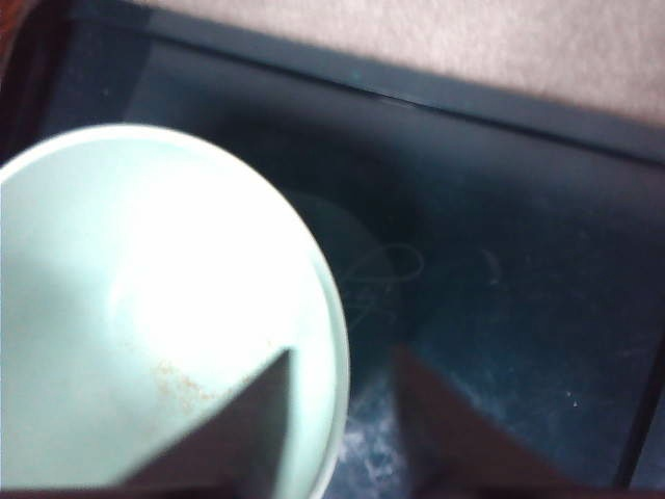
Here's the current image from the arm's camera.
From where this photo was taken, how far away is pixel [626, 481] (centimetres)? Number only.
Answer: 14.0
Quick one: depth of pixel [389, 201] (centimetres)? Number only.
Answer: 15.7
I want the one farther from the camera, pixel [560, 285] or pixel [31, 145].
Answer: pixel [31, 145]
